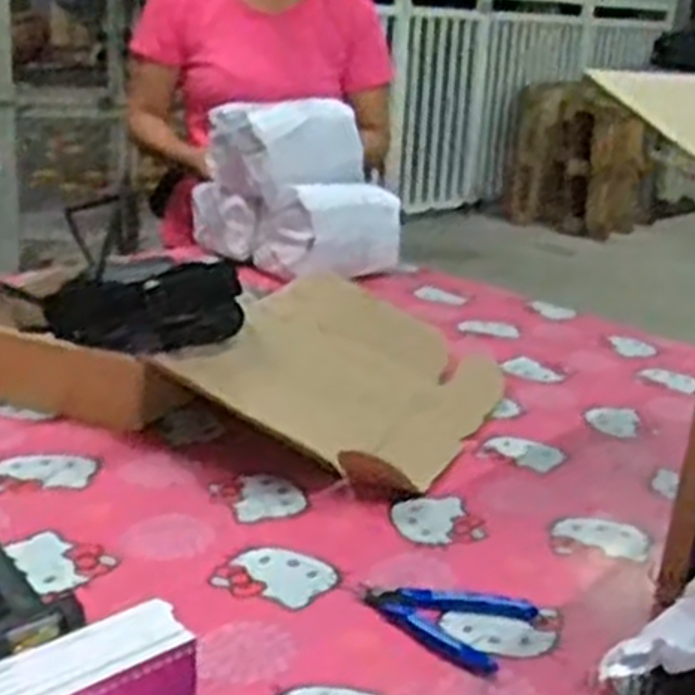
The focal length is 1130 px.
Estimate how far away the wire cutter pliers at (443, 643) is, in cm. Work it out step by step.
Edge pixels: (363, 591), (538, 618)
Actual size across the view ≈ 12.0 cm
Apparent size = √((538 − 363)² + (618 − 591)²) = 177 px
Distance = focal length × actual size ÷ apparent size = 1130 × 12.0 ÷ 177 = 76.6 cm
